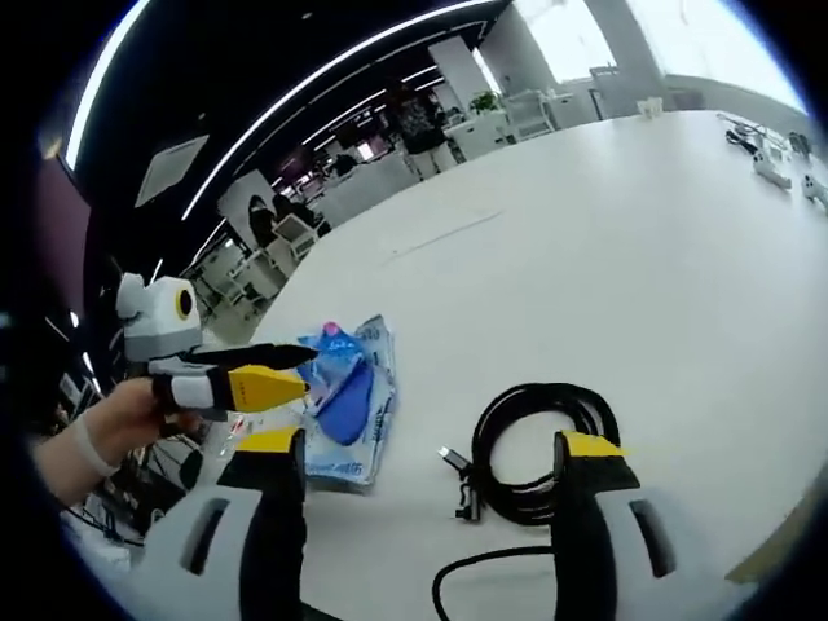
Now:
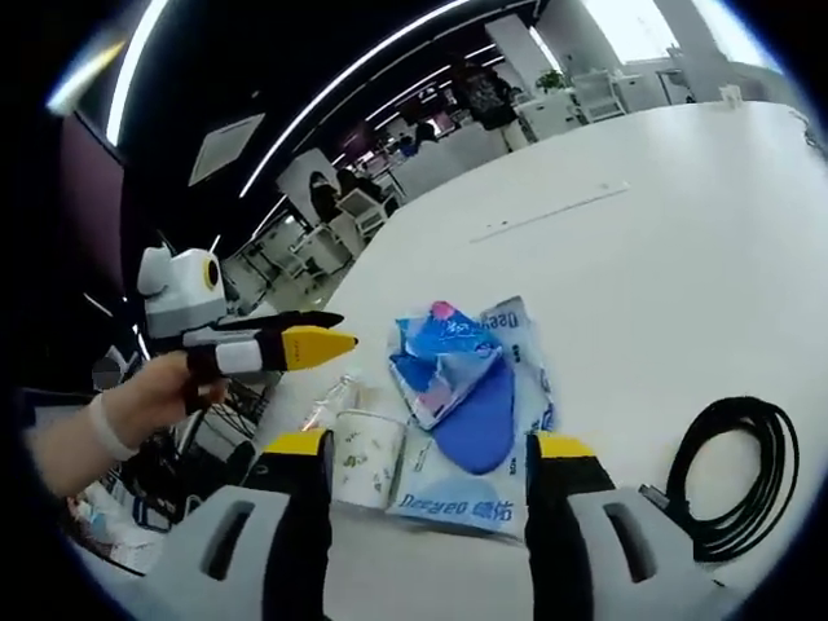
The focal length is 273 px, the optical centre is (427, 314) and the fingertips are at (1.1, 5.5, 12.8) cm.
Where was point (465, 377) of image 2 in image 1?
[337, 376]
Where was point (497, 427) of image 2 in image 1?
[357, 411]
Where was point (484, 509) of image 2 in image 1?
[344, 467]
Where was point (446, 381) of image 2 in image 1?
[323, 379]
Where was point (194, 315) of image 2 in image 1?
[164, 343]
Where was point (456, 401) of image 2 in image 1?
[332, 394]
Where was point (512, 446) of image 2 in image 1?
[366, 424]
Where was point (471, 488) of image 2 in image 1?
[339, 454]
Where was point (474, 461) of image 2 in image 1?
[340, 435]
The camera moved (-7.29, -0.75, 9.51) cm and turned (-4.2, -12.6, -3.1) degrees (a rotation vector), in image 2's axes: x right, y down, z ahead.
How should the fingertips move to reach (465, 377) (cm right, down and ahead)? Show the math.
Same point in image 1: (337, 376)
Lens distortion: too large to triangulate
Depth by eye ≈ 22.3 cm
Right of the camera ≈ 3.2 cm
Down from the camera ≈ 5.3 cm
Offset = (right, down, depth) - fingertips = (3.2, 5.3, 22.3) - (1.1, 5.5, 12.8) = (2.1, -0.2, 9.5) cm
Between the fingers? no
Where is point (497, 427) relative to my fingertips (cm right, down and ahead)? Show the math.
Same point in image 1: (357, 411)
Lens distortion: too large to triangulate
Depth by eye ≈ 19.4 cm
Right of the camera ≈ 5.5 cm
Down from the camera ≈ 8.8 cm
Offset = (right, down, depth) - fingertips = (5.5, 8.8, 19.4) - (1.1, 5.5, 12.8) = (4.4, 3.3, 6.6) cm
Between the fingers? no
